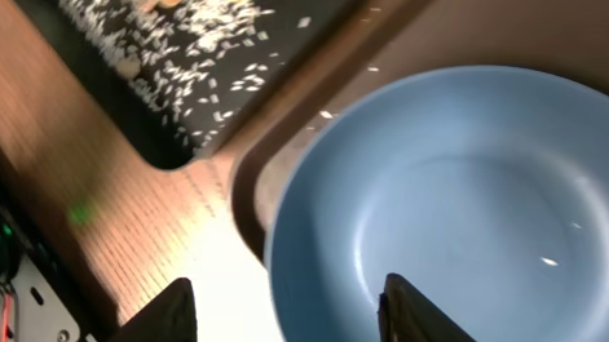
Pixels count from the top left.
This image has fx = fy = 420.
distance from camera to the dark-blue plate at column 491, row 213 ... 24.6 cm
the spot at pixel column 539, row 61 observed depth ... 23.9 cm
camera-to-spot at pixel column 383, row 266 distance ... 26.0 cm
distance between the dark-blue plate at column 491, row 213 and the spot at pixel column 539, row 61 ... 9.0 cm
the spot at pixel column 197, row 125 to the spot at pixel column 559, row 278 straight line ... 23.7 cm
